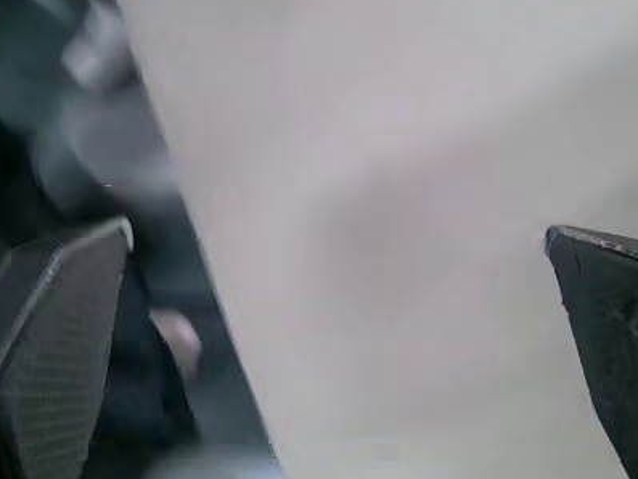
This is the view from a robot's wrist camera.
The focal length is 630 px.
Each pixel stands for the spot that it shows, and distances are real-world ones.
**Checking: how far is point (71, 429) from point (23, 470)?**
roughly 1.3 centimeters

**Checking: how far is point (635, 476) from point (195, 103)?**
roughly 16.6 centimeters

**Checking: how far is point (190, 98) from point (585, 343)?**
roughly 15.2 centimeters

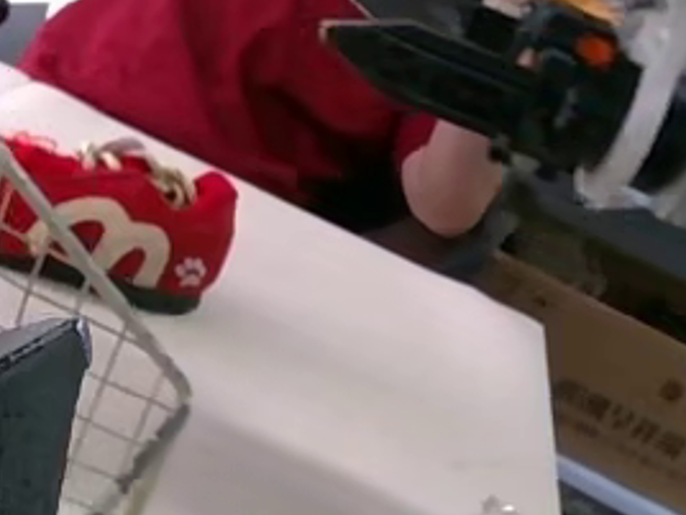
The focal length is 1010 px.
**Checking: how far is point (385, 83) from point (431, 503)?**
roughly 21.1 centimeters

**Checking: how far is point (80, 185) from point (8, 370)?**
roughly 41.9 centimeters

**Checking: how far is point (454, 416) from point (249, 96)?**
roughly 59.4 centimeters

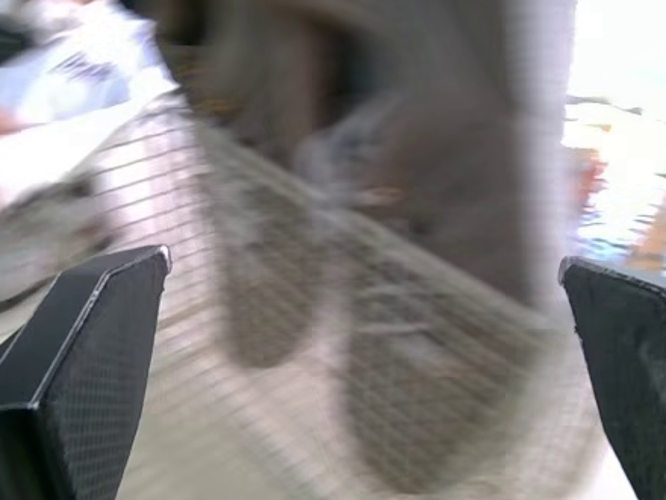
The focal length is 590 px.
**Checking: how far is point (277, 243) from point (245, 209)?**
roughly 2.2 centimeters

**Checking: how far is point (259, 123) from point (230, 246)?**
roughly 7.0 centimeters

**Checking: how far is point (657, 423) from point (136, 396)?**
roughly 7.1 centimeters

